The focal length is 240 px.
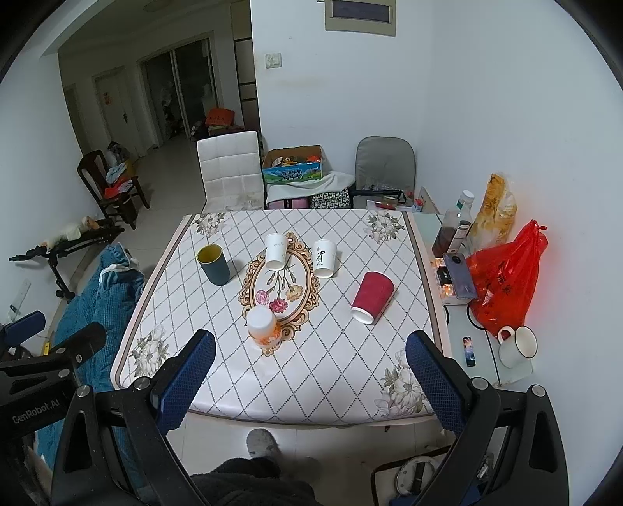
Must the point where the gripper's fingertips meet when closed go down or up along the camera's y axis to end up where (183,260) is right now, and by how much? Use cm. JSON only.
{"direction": "up", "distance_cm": 5.0}

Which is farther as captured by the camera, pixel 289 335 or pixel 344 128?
pixel 344 128

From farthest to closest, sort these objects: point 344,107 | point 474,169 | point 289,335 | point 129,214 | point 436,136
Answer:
point 129,214, point 344,107, point 436,136, point 474,169, point 289,335

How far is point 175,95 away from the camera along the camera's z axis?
3424 mm

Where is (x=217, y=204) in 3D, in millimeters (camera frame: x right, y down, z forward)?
(-596, -382, 1431)

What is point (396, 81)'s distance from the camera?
100.4cm

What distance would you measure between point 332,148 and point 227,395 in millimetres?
1423

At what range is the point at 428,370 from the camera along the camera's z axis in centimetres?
8.9

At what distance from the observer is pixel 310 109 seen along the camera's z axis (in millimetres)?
1203

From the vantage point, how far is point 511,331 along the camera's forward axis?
44.7 centimetres

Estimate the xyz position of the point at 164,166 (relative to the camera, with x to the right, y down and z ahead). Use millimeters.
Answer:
(-2286, -1542, 3043)

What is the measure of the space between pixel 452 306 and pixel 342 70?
1.281m

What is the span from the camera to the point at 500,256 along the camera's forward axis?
19.78 inches

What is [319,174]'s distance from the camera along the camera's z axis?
1.290 metres

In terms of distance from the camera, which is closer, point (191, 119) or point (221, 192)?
point (221, 192)

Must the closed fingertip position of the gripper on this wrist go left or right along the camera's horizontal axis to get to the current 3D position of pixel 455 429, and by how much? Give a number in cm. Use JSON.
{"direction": "right", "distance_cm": 5.2}

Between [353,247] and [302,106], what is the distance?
999 mm

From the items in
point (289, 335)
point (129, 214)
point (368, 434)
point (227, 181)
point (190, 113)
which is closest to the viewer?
point (289, 335)

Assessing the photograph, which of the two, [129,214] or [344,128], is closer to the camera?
[344,128]

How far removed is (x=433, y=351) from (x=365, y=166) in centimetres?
149.2

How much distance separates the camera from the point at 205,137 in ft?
11.549

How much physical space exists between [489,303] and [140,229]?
2.723 metres

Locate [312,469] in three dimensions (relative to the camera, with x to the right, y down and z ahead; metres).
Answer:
(0.011, 0.961, 0.820)

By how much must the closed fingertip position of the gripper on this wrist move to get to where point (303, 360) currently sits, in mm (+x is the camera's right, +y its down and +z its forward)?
(-16, 180, 383)

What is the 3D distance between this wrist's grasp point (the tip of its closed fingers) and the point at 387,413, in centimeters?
43.4

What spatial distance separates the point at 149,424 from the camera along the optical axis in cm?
4.9

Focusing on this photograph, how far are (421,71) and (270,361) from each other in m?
1.546
